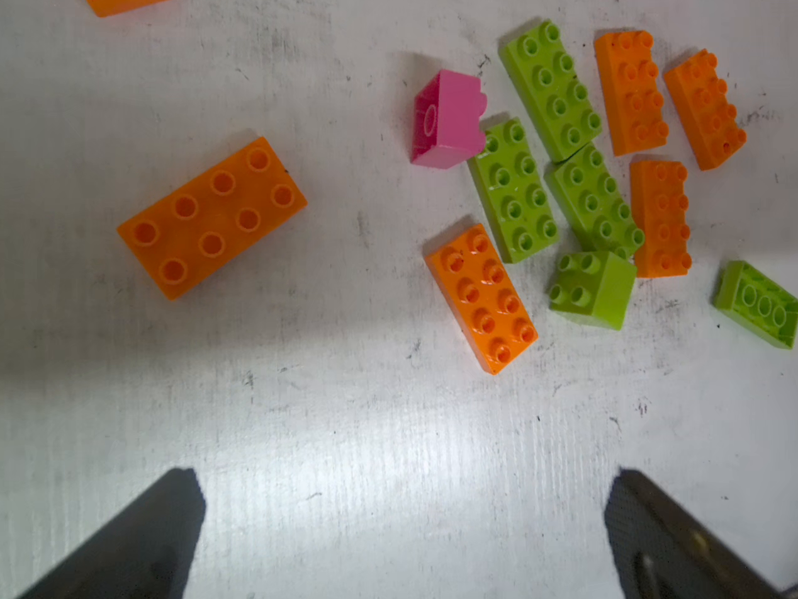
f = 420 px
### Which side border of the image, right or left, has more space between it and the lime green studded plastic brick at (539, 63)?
left

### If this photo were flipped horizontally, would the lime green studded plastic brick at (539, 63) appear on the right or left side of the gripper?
left

